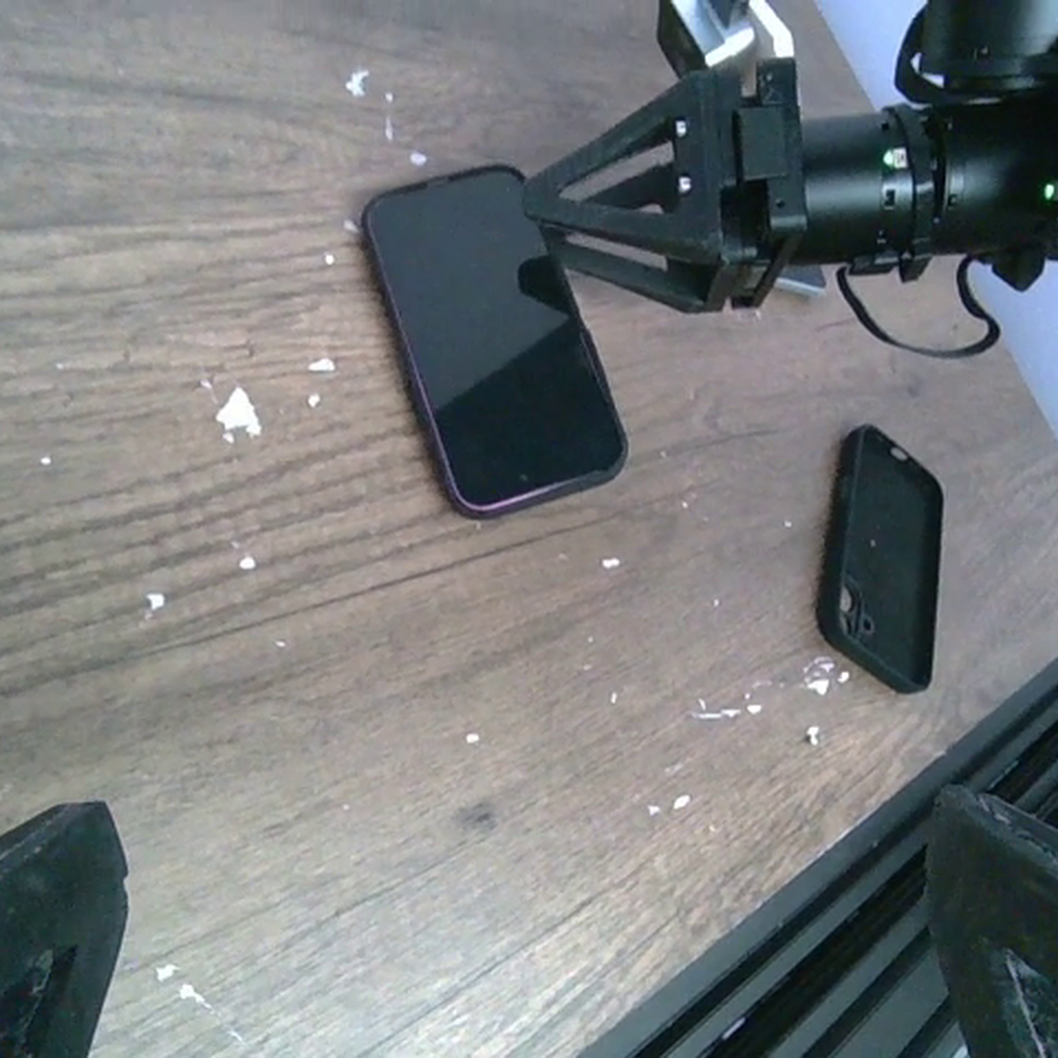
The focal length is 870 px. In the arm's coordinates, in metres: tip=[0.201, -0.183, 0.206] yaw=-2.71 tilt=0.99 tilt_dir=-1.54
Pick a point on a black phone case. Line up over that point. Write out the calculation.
Black phone case: at (585, 483)
Going straight down, the gripper lands at: (182, 910)
Error right in the picture ≈ 0.134 m
Error up in the picture ≈ 0.167 m
Picture right, in the arm's axes = (cos(yaw), sin(yaw)) = (cos(-2.71), sin(-2.71)) = (-0.908, -0.418)
Picture up, in the arm's axes = (-sin(yaw), cos(yaw)) = (0.418, -0.908)
Move = error right × picture right + error up × picture up = 0.134 × (-0.908, -0.418) + 0.167 × (0.418, -0.908) = (-0.052, -0.208) m
New position = tip + move = (0.201, -0.183) + (-0.052, -0.208) = (0.149, -0.391) m
Distance to move = √((-0.052)² + (-0.208)²) = 0.214 m
Already lined up (within 0.02 m)? 0.214 ≥ 0.02, so no
